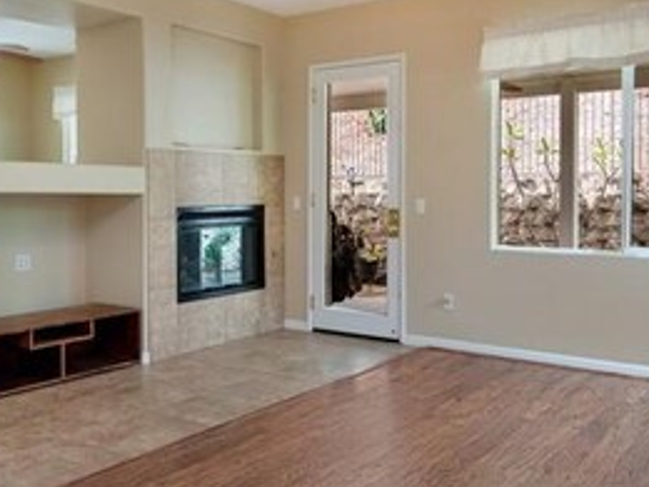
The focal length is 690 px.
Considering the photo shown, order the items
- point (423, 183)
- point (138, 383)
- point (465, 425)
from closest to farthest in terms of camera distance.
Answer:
1. point (465, 425)
2. point (138, 383)
3. point (423, 183)

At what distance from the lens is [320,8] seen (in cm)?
584

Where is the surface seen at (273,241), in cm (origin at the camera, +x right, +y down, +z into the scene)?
(-45, -4, 611)

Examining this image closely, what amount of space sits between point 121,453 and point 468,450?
1652 millimetres

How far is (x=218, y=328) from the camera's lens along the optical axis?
5641mm

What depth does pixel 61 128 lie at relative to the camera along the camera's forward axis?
8023 millimetres

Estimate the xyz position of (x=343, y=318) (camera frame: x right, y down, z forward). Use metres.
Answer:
(0.16, 0.63, 5.97)

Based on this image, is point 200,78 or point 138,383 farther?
point 200,78

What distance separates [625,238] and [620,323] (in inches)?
22.3

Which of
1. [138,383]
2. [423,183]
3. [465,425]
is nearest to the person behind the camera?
[465,425]

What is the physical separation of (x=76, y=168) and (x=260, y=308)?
2.13 metres

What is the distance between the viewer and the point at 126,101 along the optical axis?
5044 millimetres

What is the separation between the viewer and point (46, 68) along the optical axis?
805 centimetres

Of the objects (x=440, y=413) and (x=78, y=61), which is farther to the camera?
(x=78, y=61)

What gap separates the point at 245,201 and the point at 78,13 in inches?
77.7

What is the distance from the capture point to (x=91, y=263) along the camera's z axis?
536 cm

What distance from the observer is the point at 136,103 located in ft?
16.4

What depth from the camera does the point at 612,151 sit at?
4675 mm

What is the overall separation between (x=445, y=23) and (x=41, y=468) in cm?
407

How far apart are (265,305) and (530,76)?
2.92 meters

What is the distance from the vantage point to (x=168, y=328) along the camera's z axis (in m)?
5.21

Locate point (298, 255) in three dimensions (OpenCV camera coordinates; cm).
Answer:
(-23, 9, 616)

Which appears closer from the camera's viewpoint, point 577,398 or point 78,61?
point 577,398
